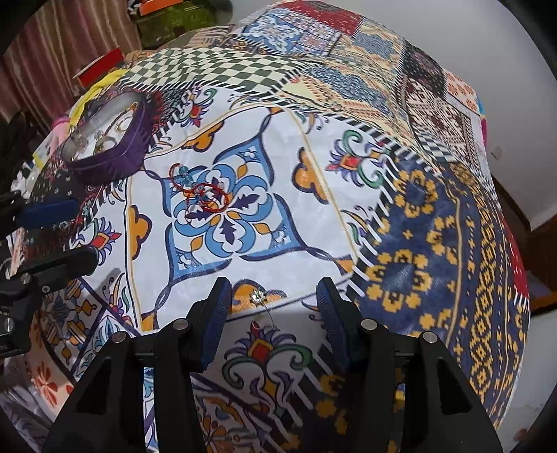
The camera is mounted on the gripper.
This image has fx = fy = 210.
* **the small sparkling earring at 258,297 depth from viewpoint:** 12.3 cm
* **spatial distance the tin at 108,139 to point 188,170:** 9.1 cm
* **point 131,104 distance from viewpoint:** 15.7 cm
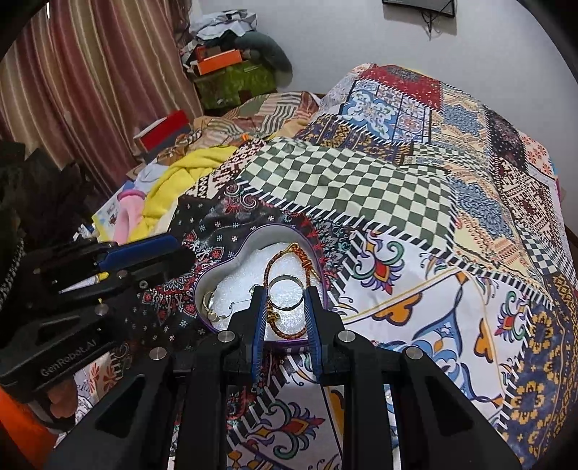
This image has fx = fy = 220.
* **the heart-shaped tin at 245,260 depth from viewpoint:** 18.7 cm
* **spatial distance point 192,343 to the heart-shaped tin at 245,260:** 8.4 cm
* **point 326,110 distance from viewpoint:** 46.8 cm
